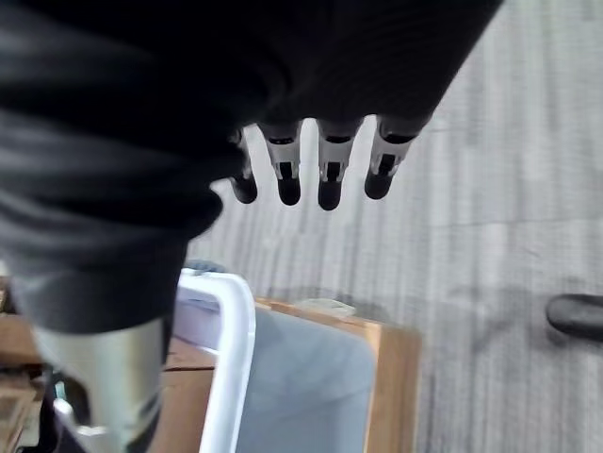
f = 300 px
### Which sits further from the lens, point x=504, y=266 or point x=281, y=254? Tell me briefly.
Seen from the camera, of point x=281, y=254 and point x=504, y=266 the further one is point x=281, y=254.

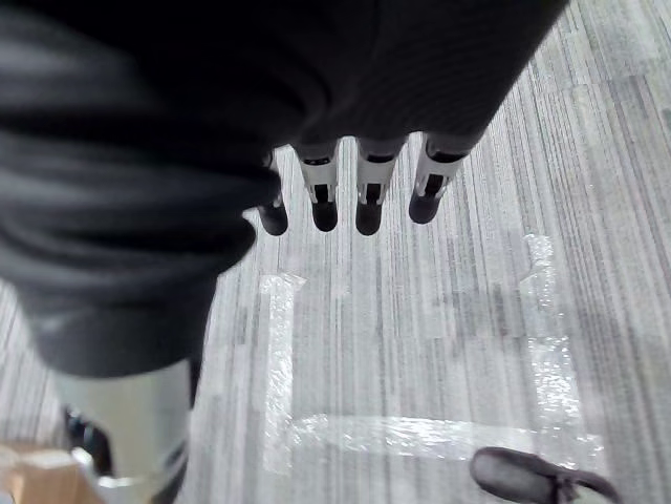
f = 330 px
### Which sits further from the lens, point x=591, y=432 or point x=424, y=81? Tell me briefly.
Seen from the camera, of point x=424, y=81 and point x=591, y=432 the further one is point x=591, y=432.

